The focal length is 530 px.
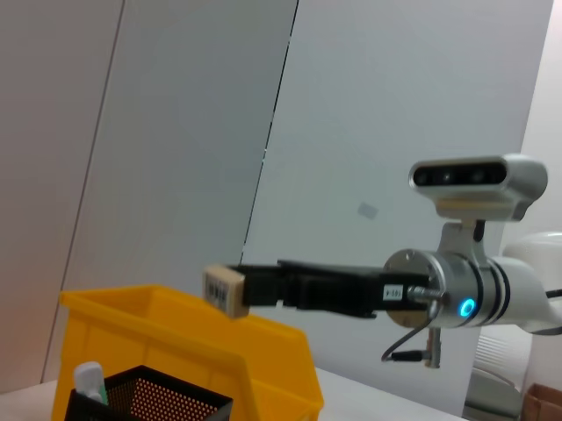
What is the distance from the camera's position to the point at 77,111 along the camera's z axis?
53.3 centimetres

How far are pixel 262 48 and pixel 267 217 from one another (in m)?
0.276

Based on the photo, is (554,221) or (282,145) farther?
(554,221)

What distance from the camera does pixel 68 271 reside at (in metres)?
0.565

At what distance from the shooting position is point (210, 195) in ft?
2.592

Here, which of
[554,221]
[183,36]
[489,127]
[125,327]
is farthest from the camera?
[554,221]

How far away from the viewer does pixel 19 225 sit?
49.9 cm

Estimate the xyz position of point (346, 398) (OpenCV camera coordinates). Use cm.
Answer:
(9.7, 25.3, 73.3)

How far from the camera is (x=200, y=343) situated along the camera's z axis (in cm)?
41.5

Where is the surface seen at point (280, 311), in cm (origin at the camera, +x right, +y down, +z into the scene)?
(0.9, 16.7, 90.3)

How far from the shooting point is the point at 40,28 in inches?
18.74

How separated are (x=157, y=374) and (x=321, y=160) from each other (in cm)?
58.6

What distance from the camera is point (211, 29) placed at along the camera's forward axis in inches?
27.93

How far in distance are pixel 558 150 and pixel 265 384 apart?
96.50 inches

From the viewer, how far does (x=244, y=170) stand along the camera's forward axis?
0.870 meters

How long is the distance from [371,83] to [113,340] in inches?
23.65

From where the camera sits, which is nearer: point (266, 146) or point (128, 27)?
point (128, 27)

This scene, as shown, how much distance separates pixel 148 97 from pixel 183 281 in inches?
10.91

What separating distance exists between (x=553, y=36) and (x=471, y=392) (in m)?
1.694

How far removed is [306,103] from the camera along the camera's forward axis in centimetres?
90.2

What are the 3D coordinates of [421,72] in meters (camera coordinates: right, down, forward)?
(0.229, -0.221, 0.844)

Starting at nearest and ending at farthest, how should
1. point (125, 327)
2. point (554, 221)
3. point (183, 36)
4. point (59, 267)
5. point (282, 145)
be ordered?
point (125, 327), point (59, 267), point (183, 36), point (282, 145), point (554, 221)

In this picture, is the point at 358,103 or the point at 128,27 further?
the point at 358,103
